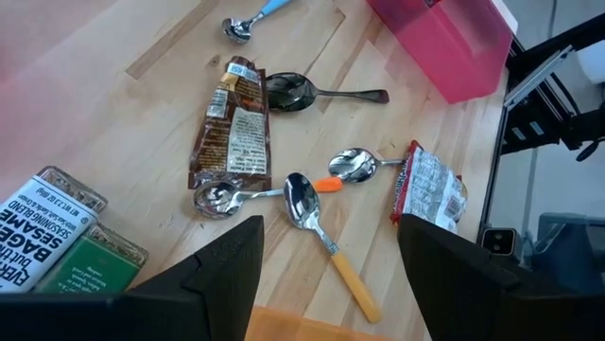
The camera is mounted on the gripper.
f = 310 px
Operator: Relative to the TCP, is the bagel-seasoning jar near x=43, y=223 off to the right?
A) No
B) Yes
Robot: A
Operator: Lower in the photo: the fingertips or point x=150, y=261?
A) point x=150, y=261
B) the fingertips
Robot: A
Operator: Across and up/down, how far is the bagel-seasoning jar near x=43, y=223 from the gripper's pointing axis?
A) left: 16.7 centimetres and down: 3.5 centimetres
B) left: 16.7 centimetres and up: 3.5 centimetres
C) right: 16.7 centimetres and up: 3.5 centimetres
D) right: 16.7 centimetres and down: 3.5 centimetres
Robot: A
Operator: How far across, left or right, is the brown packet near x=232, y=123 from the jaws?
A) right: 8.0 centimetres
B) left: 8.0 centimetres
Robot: B
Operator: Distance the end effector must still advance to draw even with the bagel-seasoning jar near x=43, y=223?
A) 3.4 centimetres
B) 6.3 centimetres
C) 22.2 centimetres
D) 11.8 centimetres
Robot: B
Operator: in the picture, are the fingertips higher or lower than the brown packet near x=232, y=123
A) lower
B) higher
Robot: A
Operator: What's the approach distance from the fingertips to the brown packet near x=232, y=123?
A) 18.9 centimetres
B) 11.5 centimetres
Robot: A
